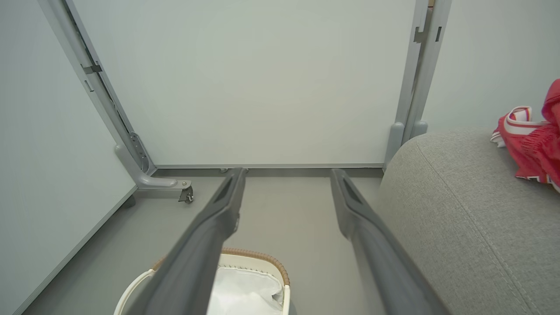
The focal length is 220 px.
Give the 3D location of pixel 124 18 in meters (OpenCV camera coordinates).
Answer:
(-0.456, -0.411, 0.610)

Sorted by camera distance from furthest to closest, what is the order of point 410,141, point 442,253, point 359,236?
point 410,141 → point 442,253 → point 359,236

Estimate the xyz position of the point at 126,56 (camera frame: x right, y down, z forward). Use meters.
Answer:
(-0.494, -0.325, 0.675)

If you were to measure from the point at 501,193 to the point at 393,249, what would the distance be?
31.4 cm

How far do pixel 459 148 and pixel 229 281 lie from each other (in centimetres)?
52.2

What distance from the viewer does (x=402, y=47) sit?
568 mm

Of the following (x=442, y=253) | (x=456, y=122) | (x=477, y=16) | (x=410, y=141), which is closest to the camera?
(x=442, y=253)

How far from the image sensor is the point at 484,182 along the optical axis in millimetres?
282

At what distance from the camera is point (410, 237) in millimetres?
343

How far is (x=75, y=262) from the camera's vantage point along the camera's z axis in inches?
25.40

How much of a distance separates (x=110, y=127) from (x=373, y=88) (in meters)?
0.853

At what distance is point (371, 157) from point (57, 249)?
97.6 cm

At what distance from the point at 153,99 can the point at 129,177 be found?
11.85 inches

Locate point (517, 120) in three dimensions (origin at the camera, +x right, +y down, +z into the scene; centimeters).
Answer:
(32.9, -5.0, 28.1)

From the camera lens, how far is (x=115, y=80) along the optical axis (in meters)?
0.728

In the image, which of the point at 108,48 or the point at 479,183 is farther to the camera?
the point at 108,48

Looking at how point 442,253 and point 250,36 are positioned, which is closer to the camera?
point 442,253

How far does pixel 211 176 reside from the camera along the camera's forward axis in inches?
37.11

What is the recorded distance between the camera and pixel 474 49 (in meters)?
0.544

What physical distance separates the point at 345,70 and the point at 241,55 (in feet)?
1.016

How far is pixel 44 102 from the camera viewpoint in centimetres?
51.6

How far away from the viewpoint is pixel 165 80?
706 millimetres
